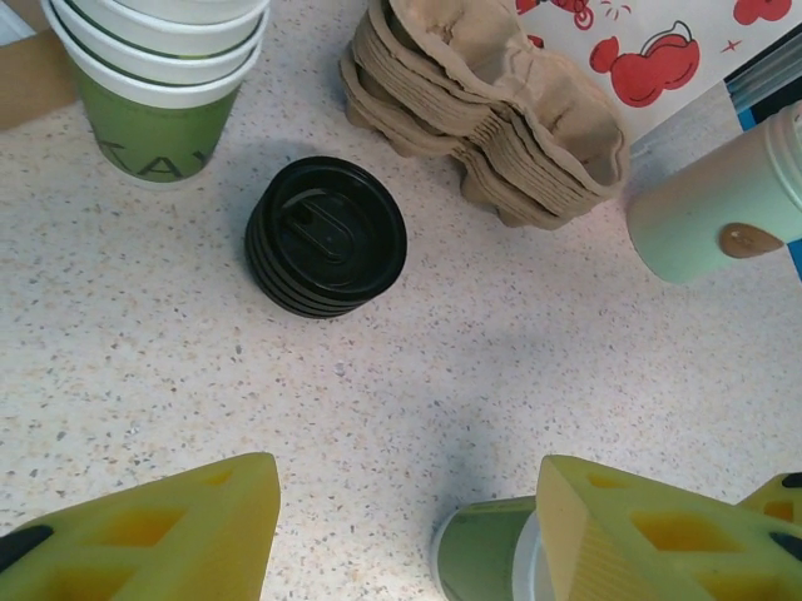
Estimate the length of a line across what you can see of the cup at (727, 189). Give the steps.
Real size: about 9.8 cm
Opposite edges: (707, 156), (765, 251)
Size in pixels = sqrt((765 - 707)^2 + (251 - 156)^2) = 111 px
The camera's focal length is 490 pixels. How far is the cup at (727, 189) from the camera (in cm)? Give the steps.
Depth = focal length * real size / size in pixels = 490 * 9.8 / 111 = 43.3 cm
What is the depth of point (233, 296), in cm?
29.7
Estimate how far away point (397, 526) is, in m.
0.297
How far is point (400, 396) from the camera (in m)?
0.325
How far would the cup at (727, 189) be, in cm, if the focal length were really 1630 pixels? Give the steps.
Depth = focal length * real size / size in pixels = 1630 * 9.8 / 111 = 143.9 cm
